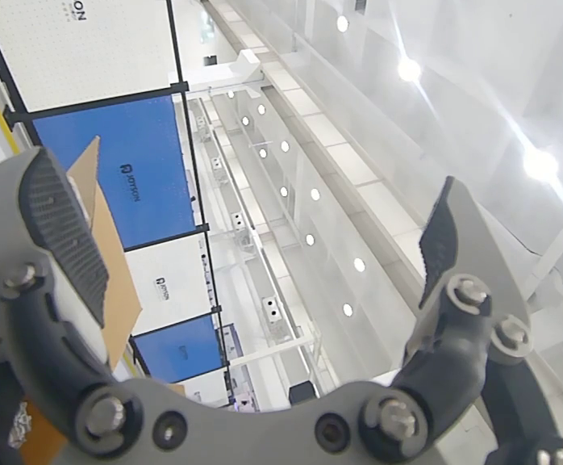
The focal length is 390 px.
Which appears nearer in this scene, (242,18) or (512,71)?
(512,71)

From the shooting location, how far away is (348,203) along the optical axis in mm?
7203

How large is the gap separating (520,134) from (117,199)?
457.1 cm

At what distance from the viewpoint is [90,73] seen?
7.327ft

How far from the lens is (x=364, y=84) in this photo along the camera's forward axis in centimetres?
668.2

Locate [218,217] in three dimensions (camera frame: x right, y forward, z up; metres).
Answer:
(-1.243, 7.707, 0.288)

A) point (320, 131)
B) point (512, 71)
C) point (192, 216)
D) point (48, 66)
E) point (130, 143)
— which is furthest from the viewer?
point (320, 131)

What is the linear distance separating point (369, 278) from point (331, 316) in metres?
1.067

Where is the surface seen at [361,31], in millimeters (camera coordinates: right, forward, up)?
(1409, 6243, 3423)

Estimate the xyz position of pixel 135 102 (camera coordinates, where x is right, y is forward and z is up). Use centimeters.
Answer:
(-101.0, 249.5, 88.9)

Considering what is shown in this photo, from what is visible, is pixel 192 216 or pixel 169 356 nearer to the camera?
pixel 192 216

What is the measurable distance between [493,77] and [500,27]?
588 millimetres

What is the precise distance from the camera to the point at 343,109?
725.7 centimetres

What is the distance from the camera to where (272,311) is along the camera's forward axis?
7331 mm

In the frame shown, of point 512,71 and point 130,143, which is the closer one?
point 130,143

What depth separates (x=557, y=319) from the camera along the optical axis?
16.203ft

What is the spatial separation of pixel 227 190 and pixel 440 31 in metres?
4.834

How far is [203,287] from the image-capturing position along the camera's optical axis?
4380 millimetres

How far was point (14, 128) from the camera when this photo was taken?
2.304m

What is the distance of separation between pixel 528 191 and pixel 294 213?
14.143ft

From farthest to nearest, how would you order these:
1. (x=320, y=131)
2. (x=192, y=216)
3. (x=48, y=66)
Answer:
(x=320, y=131) → (x=192, y=216) → (x=48, y=66)

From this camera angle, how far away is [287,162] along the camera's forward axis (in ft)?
27.348

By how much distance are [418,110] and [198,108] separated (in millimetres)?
4933
